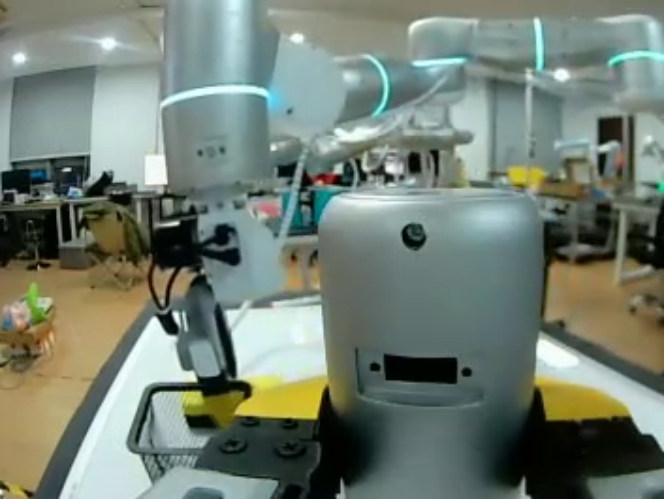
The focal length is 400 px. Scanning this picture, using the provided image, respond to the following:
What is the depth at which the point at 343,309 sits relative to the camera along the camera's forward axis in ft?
0.265

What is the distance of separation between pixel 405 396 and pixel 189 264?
0.913 feet

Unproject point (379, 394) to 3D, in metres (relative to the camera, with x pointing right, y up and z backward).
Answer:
(0.009, -0.030, -0.080)

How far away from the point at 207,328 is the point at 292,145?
1.451 m

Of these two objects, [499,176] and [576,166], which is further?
[499,176]

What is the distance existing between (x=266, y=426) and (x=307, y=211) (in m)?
1.600

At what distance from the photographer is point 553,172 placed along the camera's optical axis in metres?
4.572

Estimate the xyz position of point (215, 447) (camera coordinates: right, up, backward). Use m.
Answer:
(-0.029, -0.044, -0.079)

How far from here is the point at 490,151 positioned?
4708mm

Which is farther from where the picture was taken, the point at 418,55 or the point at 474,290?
the point at 418,55

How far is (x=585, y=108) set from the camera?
4.375m

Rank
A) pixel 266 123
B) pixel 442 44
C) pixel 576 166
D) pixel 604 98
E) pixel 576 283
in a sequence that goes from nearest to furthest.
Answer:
pixel 266 123, pixel 442 44, pixel 576 283, pixel 576 166, pixel 604 98

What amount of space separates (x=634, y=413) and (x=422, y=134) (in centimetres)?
190.2

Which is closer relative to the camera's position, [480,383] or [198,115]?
[480,383]

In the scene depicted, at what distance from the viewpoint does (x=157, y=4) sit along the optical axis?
10.245ft

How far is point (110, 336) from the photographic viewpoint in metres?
2.373

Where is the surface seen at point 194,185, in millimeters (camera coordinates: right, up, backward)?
(-112, 47, -305)

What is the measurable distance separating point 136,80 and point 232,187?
206.59 inches

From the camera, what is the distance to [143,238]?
11.402ft

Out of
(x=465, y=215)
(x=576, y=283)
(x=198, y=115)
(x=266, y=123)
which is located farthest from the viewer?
(x=576, y=283)

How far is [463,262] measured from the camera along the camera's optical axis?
0.070 metres

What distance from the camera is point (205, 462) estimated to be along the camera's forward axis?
0.242 ft

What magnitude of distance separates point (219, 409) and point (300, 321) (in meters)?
0.341
